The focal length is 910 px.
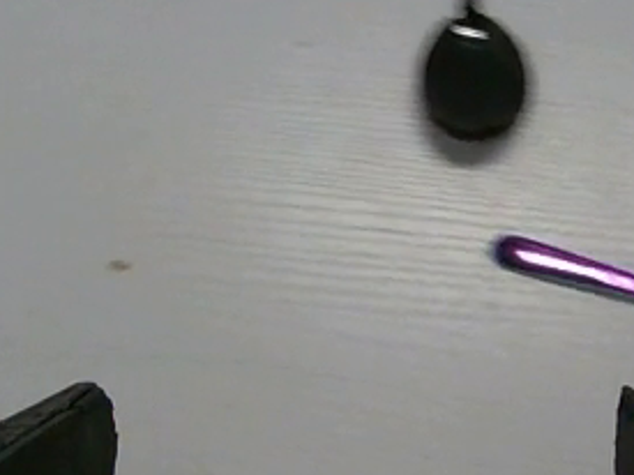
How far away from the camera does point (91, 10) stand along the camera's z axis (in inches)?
13.41

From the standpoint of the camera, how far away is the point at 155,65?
335mm

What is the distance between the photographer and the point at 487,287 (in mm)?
310

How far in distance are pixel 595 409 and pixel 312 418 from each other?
97 millimetres

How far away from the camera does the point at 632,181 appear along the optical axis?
0.312 meters

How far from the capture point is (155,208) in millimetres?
326

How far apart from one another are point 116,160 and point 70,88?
0.104 ft

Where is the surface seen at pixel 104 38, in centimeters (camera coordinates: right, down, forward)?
(-7.5, -7.1, 33.8)

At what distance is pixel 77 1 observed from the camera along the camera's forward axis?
1.121 ft

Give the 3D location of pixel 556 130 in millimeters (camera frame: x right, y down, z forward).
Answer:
(85, -38, 317)

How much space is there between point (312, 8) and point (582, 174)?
0.113 meters

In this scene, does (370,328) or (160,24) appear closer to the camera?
(370,328)

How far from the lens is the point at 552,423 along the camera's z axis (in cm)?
30.1

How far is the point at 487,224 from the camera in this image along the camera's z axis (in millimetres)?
314

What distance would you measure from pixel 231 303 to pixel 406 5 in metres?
0.123

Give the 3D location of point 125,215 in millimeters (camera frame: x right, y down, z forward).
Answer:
(-67, -7, 327)

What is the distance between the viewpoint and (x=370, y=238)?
1.041ft

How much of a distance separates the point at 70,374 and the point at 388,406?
0.364 feet

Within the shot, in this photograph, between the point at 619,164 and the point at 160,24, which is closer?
the point at 619,164

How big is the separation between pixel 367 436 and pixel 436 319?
47mm

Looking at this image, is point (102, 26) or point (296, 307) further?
point (102, 26)
